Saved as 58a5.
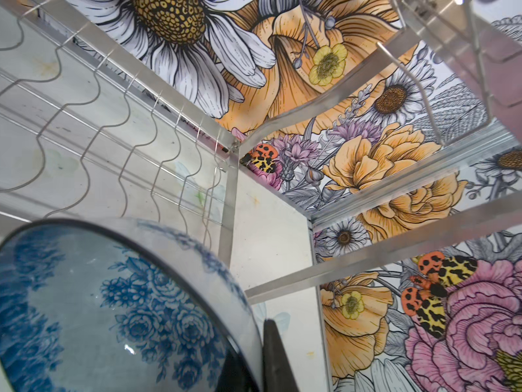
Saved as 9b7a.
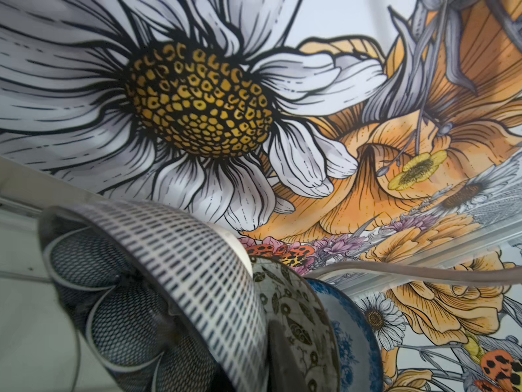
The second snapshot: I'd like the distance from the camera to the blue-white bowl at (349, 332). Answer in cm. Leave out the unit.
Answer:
19.5
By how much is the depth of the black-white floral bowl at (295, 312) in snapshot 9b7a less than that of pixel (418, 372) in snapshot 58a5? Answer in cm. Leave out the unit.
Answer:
23.5
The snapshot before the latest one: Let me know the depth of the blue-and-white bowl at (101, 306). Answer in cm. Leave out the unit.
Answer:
11.0
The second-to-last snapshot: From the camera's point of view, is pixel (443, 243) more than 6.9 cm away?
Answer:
Yes.
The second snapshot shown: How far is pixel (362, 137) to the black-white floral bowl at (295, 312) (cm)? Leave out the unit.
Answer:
16.0
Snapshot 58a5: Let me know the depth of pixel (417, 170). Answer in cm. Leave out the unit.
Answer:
53.6
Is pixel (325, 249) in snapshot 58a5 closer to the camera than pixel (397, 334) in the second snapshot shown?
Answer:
No.
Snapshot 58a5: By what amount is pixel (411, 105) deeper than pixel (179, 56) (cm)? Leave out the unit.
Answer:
6.5
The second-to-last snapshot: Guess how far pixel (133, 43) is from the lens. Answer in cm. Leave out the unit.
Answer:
35.6
